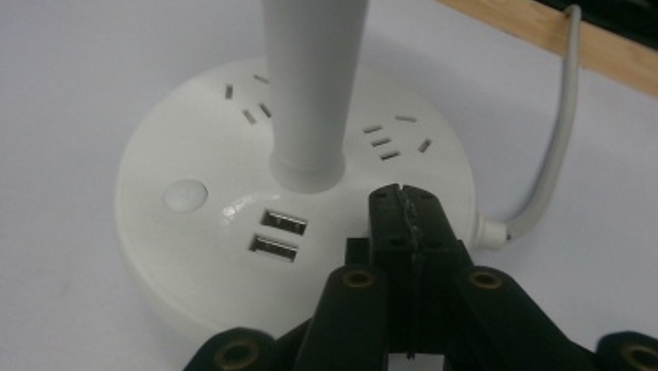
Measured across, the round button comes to 1.3 cm.
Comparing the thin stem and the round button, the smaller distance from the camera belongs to the thin stem.
